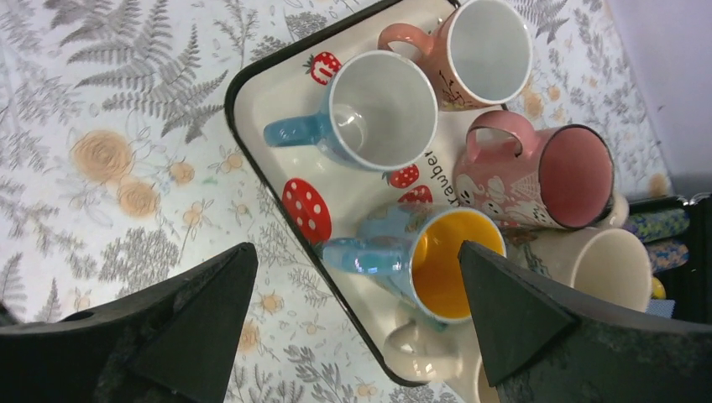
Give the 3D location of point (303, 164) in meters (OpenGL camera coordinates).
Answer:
(-0.051, 0.038, -0.335)

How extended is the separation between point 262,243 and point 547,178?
0.251 metres

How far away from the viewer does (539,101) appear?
43.4cm

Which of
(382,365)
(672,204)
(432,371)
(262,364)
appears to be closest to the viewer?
(432,371)

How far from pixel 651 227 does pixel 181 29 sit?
563mm

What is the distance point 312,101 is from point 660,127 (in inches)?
20.40

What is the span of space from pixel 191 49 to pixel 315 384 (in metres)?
0.325

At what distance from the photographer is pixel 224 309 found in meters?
0.116

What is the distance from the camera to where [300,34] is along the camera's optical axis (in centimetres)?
33.2

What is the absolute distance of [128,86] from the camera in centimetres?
28.6

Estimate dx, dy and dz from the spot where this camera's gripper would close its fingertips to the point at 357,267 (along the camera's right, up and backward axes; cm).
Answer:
(-0.1, -2.5, -10.8)

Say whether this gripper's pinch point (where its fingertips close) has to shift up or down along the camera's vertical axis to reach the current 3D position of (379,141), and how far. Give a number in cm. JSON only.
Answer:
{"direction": "up", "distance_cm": 7.4}

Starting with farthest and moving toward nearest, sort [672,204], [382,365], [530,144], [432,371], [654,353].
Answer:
[672,204]
[382,365]
[530,144]
[432,371]
[654,353]

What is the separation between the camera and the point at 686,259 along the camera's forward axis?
48.0 centimetres

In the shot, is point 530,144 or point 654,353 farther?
point 530,144

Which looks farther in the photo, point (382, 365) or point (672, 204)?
point (672, 204)

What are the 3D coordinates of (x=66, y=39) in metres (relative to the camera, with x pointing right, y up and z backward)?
(-0.221, 0.126, -0.271)

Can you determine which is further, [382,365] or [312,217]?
[382,365]

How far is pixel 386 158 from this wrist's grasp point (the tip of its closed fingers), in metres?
0.145

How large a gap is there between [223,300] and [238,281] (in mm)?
15

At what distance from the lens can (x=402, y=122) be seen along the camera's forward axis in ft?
0.946

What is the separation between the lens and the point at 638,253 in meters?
0.298

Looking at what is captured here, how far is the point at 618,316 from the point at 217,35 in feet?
1.105

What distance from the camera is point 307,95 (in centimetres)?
33.3

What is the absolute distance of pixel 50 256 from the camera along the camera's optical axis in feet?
0.899

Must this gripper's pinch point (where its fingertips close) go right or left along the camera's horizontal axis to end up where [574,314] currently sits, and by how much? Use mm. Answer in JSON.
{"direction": "right", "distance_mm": 45}

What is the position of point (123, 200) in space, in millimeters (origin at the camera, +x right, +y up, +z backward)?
(-189, 4, -289)
